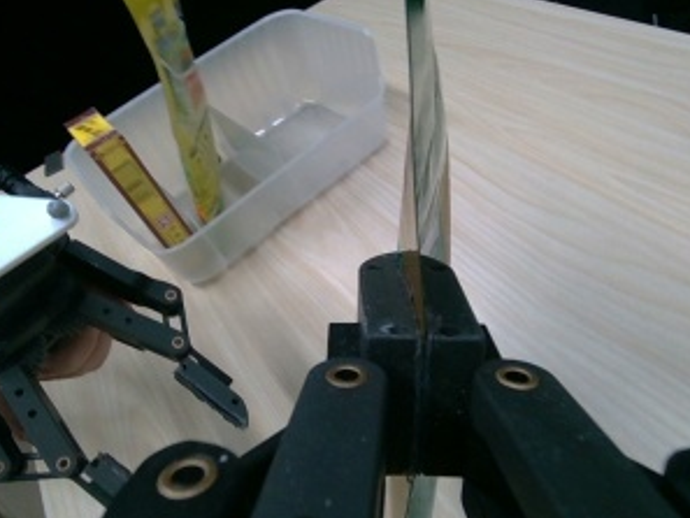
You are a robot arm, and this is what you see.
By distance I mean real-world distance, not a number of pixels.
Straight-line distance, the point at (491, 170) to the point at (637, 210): 10.5 cm.
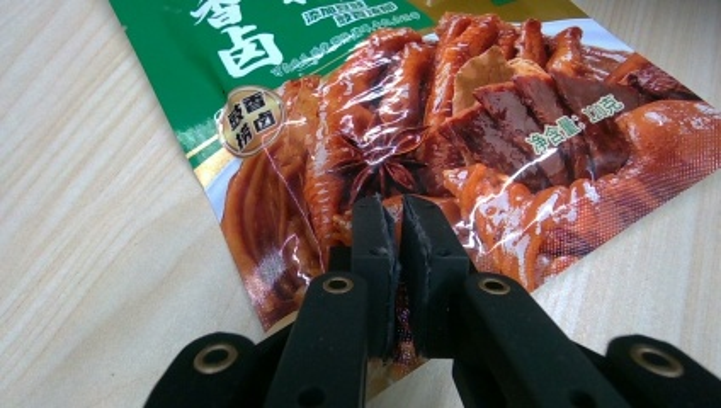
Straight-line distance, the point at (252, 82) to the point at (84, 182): 6.7 cm.
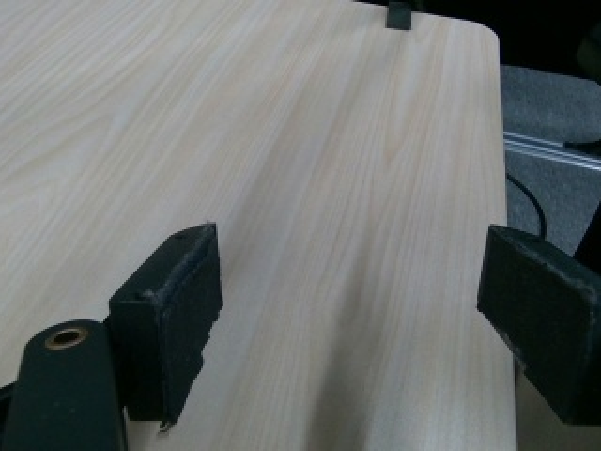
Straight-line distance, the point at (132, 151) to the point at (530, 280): 21.2 cm.
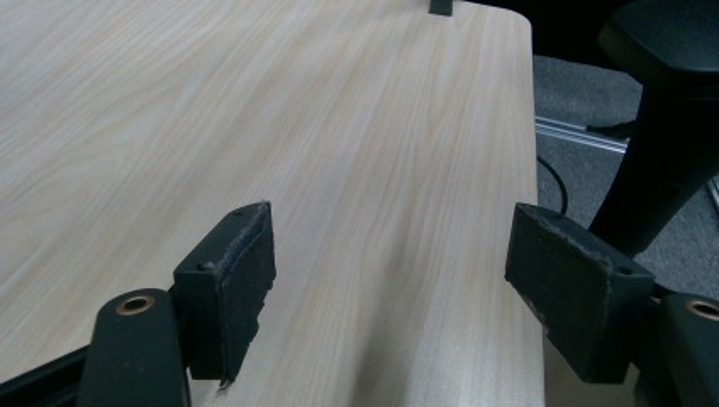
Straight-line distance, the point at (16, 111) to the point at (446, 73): 28.2 cm.
